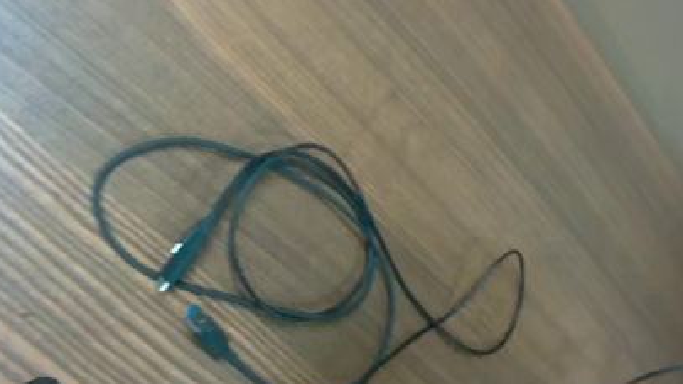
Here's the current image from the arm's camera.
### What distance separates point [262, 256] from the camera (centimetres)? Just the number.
36.6

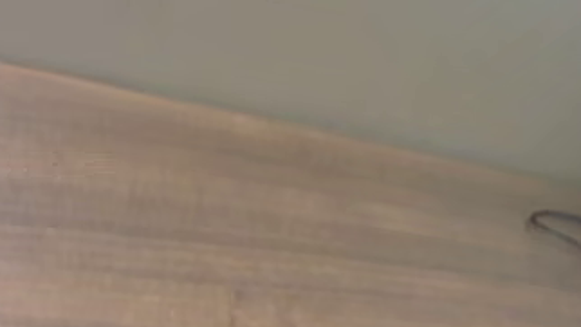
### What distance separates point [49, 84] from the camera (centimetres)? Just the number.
56.7

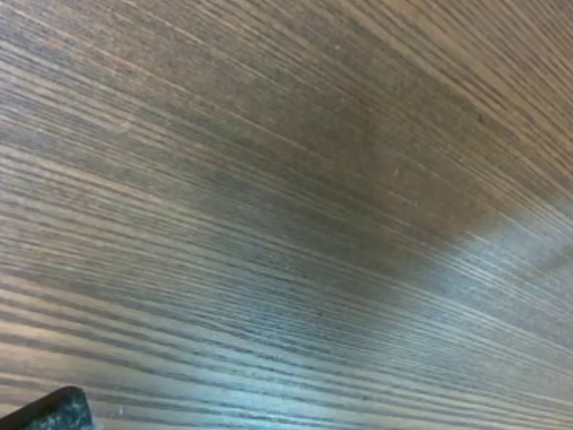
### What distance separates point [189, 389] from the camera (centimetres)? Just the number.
20.2

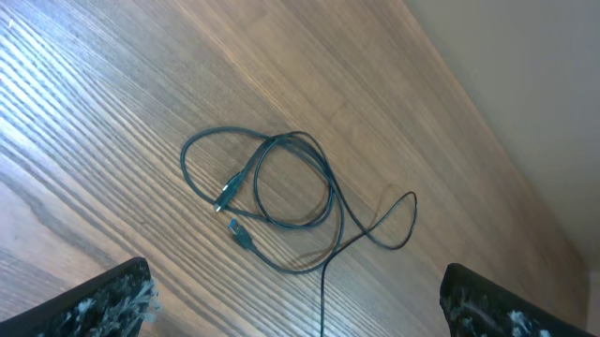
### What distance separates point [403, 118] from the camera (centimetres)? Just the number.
52.5

